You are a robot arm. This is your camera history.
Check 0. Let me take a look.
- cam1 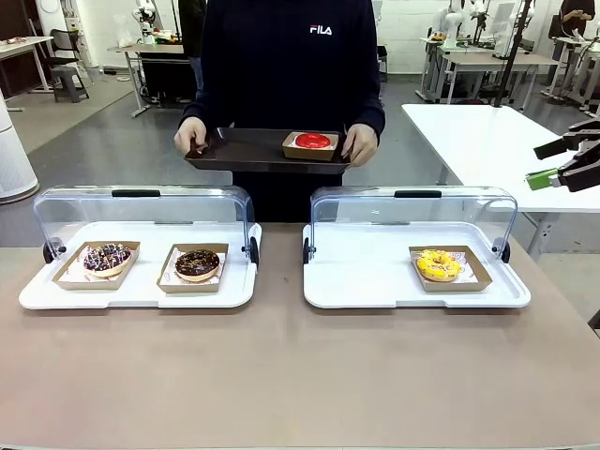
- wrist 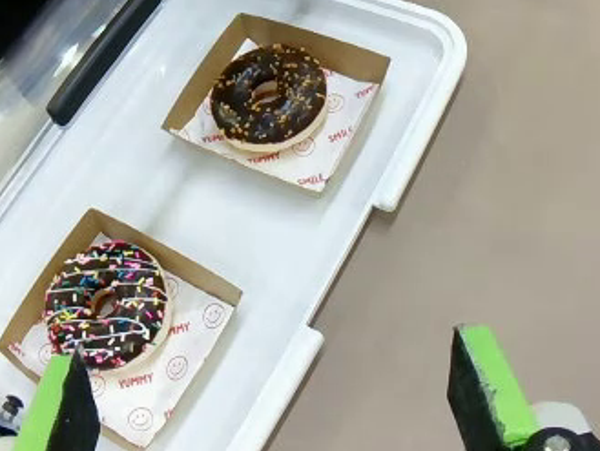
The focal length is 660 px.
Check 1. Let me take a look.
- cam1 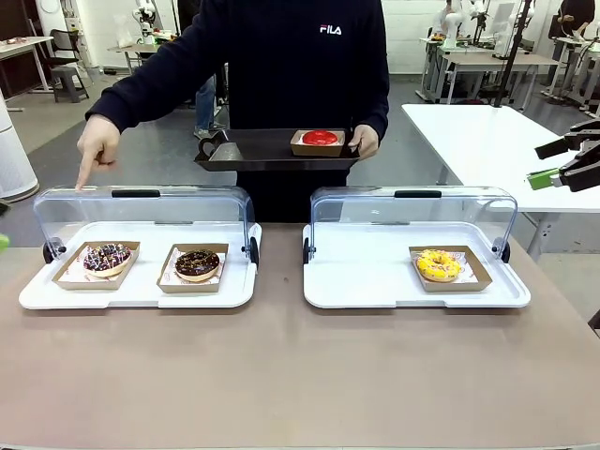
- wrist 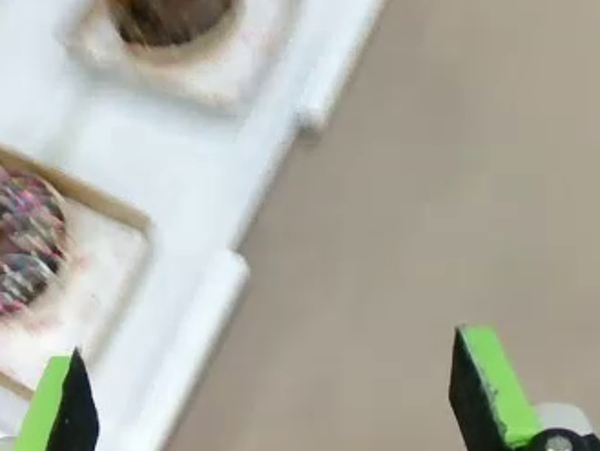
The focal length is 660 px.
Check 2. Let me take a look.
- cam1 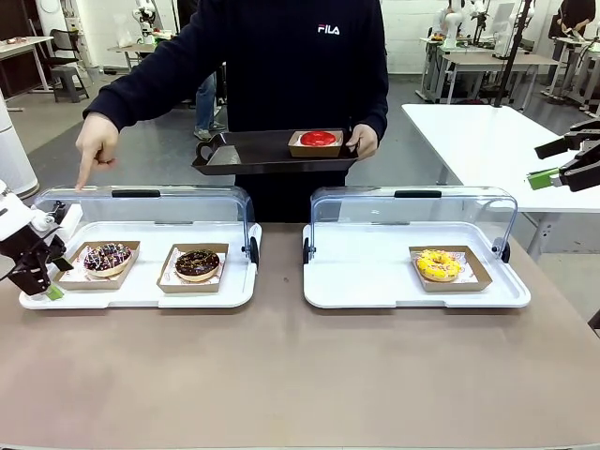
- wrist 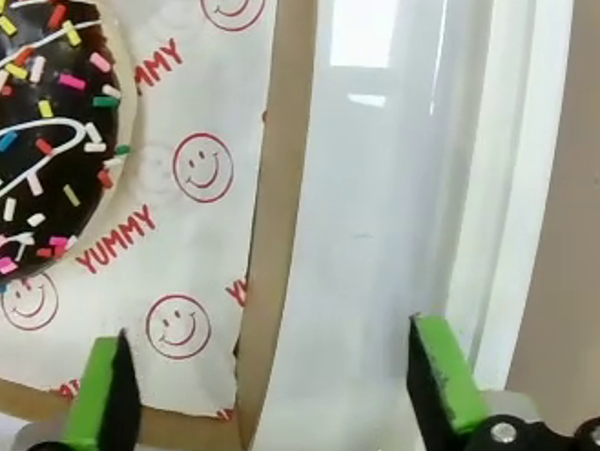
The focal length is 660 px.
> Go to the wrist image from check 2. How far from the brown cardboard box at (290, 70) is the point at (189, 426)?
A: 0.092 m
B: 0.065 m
A
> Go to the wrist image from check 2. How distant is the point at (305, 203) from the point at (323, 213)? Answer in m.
0.005 m.
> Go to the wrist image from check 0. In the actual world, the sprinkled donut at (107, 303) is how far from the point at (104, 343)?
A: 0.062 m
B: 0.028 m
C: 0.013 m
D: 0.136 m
B
